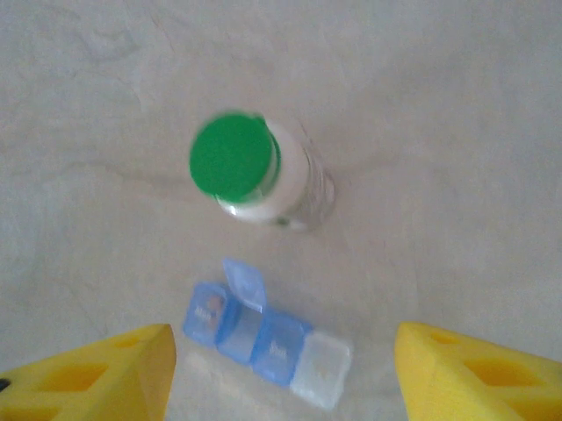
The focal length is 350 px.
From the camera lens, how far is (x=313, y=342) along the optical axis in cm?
21.0

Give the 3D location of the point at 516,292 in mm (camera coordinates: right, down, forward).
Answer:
(135, 46, 193)

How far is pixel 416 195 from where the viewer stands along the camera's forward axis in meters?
0.218

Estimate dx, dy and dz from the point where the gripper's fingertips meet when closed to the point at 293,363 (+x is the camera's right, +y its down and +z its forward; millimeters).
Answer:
(9, 58, 119)

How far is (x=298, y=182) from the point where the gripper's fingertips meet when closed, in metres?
0.089

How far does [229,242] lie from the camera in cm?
26.3

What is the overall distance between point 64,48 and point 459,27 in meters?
0.374

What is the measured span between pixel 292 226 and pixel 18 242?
1.003 ft

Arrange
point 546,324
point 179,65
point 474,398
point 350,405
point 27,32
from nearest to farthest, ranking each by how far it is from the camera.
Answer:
point 474,398 < point 546,324 < point 350,405 < point 179,65 < point 27,32

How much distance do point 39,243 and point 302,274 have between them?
0.274 metres

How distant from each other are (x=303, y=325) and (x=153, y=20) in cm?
30.1

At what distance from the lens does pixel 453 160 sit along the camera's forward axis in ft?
0.696

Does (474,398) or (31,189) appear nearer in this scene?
(474,398)

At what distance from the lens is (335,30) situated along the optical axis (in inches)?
9.89

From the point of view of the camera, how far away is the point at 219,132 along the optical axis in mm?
151

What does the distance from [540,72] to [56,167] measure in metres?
0.405

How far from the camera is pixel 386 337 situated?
21.5 cm

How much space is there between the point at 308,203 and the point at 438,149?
9.4 centimetres

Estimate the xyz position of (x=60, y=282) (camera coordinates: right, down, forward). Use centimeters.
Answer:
(-20.6, 6.8, 32.5)

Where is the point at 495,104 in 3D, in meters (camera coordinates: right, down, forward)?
(0.132, -0.065, 0.207)

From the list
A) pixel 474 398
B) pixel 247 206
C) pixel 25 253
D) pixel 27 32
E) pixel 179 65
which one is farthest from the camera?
pixel 27 32

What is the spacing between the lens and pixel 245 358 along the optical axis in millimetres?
235

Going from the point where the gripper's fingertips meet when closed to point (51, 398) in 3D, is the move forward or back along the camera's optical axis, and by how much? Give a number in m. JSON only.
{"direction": "back", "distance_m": 0.034}

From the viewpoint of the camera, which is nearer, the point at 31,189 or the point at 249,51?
the point at 249,51

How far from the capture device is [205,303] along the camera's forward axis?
0.785 feet

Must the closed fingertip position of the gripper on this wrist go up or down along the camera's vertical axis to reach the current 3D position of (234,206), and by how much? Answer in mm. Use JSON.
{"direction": "up", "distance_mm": 37}

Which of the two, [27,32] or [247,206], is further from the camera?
[27,32]
